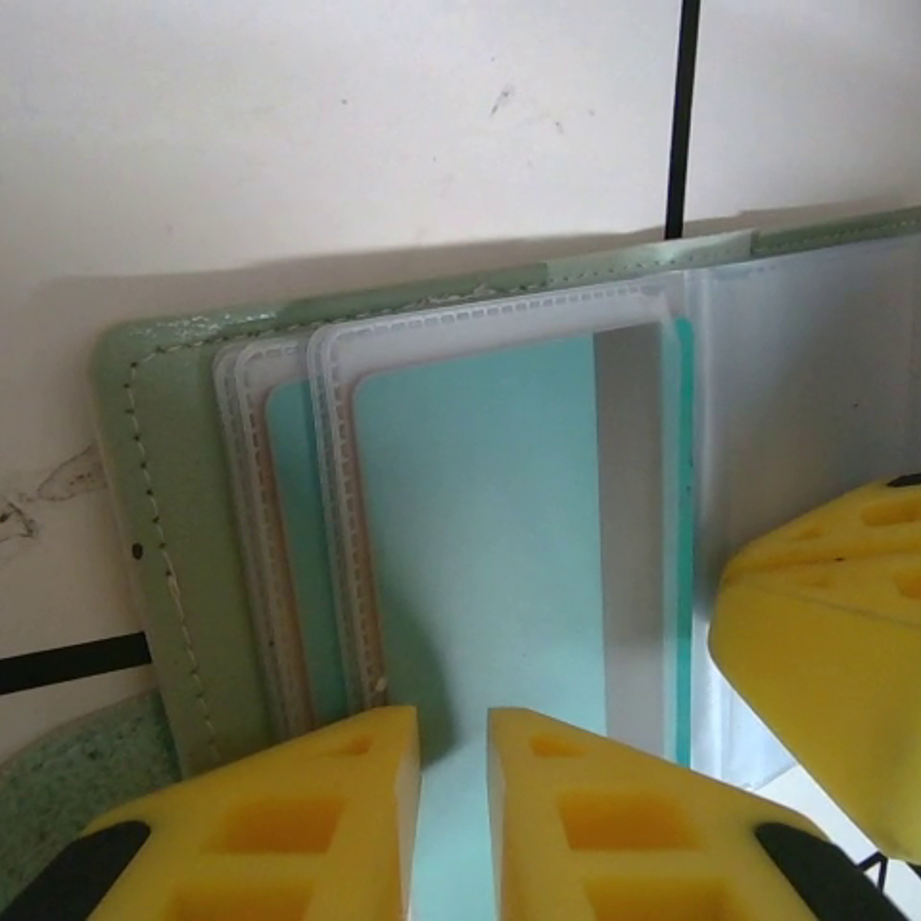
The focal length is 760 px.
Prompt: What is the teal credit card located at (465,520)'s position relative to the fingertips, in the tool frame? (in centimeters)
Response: 0.2 right, 2.3 up and 1.4 forward

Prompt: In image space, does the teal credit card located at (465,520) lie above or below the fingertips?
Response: above

